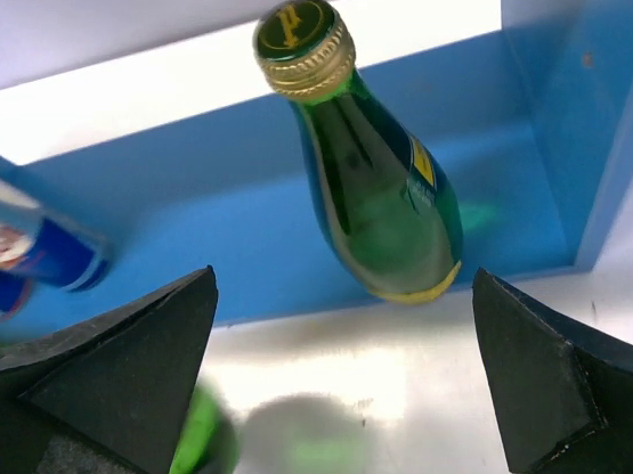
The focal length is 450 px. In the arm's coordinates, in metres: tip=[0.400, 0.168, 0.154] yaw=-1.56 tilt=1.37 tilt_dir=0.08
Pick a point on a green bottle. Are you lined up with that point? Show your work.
Green bottle: pixel (386, 205)
Spot straight below the gripper: (427, 361)
Error right in the picture ≈ 0.008 m (as if seen from straight overhead; perspective puts the point's pixel left of the landing spot)
Error up in the picture ≈ 0.043 m
Picture right, in the arm's axes = (cos(yaw), sin(yaw)) = (cos(-1.56), sin(-1.56)) = (0.011, -1.000)
Picture up, in the arm's axes = (-sin(yaw), cos(yaw)) = (1.000, 0.011)
Move = error right · picture right + error up · picture up = 0.008 · (0.011, -1.000) + 0.043 · (1.000, 0.011) = (0.043, -0.008) m
New position = tip + move = (0.400, 0.168) + (0.043, -0.008) = (0.443, 0.160) m
Length of the move = √(0.043² + (-0.008)²) = 0.044 m
Lined up (within 0.02 m)? 0.044 ≥ 0.02, so no
